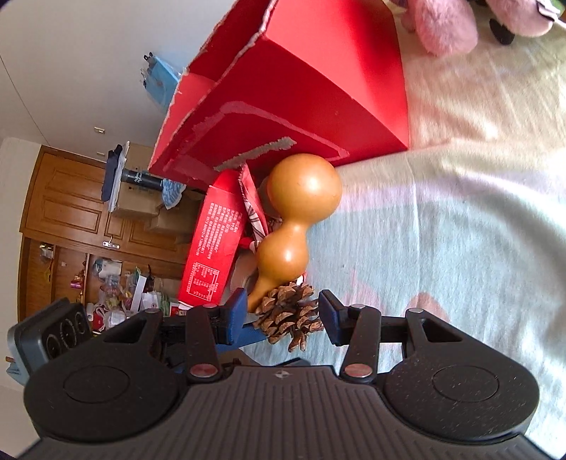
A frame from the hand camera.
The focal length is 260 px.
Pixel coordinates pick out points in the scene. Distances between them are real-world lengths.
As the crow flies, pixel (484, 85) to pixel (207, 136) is 19.8 cm.
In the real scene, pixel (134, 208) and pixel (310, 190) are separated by 122.1 cm, point to point.
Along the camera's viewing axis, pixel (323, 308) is 11.6 cm out.
